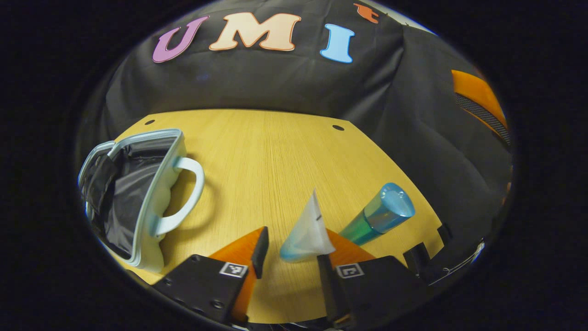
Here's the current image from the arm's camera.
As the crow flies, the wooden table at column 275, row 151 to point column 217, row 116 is 33.1 cm.
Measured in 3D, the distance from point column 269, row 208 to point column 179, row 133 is 21.2 cm.
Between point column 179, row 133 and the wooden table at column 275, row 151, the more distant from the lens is the wooden table at column 275, row 151.
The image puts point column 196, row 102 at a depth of 46.6 cm.
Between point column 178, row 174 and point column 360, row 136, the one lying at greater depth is point column 360, row 136.
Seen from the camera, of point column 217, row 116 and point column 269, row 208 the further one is point column 217, row 116.
